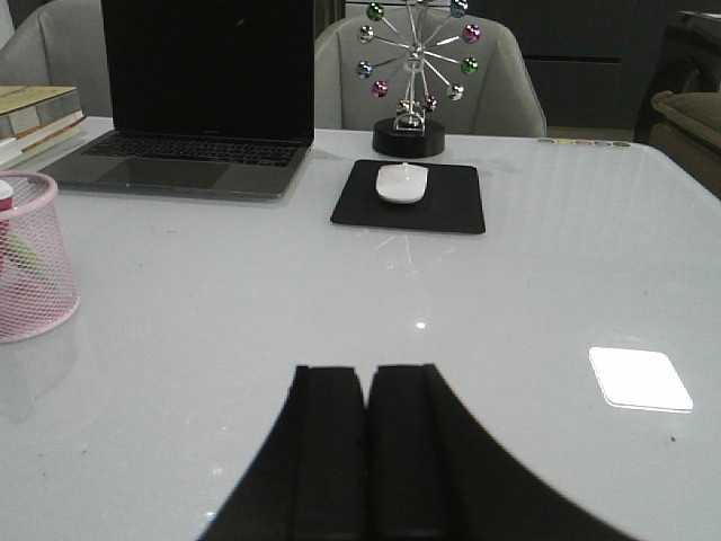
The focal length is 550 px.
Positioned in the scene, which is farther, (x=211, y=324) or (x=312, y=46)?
(x=312, y=46)

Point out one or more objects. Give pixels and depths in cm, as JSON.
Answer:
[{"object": "holder", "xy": [33, 257], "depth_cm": 39.0}]

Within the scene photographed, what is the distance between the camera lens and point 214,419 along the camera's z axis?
341 millimetres

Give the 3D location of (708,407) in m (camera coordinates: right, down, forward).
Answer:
(0.225, 0.096, 0.359)

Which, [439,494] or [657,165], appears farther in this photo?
[657,165]

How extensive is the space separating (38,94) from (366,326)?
0.62m

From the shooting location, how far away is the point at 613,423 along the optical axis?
0.35 metres

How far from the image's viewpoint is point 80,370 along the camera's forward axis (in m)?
0.38

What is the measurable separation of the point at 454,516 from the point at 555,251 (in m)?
0.50

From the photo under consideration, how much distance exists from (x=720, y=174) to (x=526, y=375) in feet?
3.80

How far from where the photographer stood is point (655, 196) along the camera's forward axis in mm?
670

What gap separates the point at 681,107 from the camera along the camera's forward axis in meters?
1.48

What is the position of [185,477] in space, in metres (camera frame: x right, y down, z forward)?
(-0.094, 0.119, 0.304)

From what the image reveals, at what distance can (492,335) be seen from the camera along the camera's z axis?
42.1cm

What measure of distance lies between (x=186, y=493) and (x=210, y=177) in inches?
17.43

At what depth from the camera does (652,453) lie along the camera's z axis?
1.069 feet

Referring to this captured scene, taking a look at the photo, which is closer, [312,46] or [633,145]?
[312,46]

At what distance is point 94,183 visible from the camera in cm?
64.6
